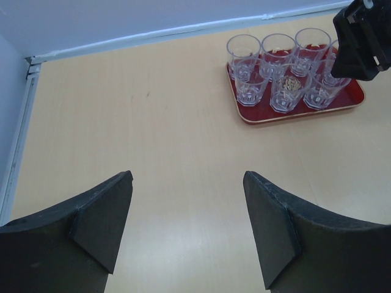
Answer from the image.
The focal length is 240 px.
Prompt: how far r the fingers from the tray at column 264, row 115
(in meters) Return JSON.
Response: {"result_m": 0.338}

